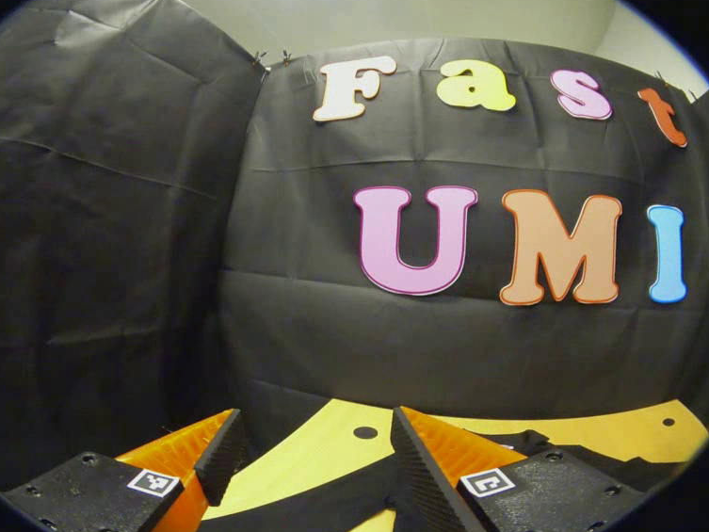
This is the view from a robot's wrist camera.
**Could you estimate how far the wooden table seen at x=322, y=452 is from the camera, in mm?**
444

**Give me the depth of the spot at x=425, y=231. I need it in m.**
0.684

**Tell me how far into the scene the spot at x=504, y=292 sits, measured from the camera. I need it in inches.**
24.8

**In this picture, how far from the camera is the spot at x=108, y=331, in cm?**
41.3

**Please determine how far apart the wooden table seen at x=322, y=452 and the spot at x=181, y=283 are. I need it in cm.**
53.6

